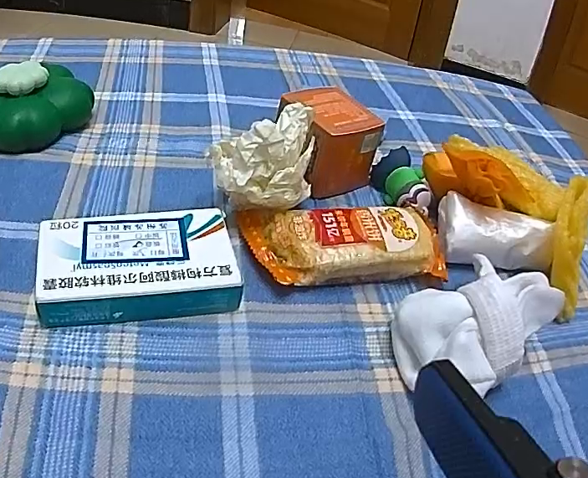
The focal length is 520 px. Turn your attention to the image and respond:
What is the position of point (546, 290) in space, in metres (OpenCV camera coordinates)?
(0.118, 0.025, 0.218)

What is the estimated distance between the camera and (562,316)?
0.847ft

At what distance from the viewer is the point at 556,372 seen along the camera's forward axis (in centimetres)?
23.5

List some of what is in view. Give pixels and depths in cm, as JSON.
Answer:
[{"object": "snack packet", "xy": [342, 245], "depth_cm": 24.6}, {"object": "blue-and-white box", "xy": [137, 264], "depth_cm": 21.5}, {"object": "checked table", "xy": [191, 465], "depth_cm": 17.4}]

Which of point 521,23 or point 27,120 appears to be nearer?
point 27,120

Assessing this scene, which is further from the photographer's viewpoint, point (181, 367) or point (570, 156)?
point (570, 156)

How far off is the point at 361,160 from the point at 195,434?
0.185m

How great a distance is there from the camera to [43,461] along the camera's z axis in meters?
0.160

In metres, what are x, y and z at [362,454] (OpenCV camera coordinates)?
(0.029, 0.084, 0.190)

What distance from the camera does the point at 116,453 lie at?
17.0 cm

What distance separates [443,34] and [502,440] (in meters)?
1.923

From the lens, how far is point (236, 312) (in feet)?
0.758

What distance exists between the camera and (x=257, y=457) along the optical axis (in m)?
0.181

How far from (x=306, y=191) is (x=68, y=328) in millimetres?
137

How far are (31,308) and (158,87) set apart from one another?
22.4cm

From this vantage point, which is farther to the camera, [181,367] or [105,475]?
[181,367]

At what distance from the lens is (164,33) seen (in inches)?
73.28

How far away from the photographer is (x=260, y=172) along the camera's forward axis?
24.2cm
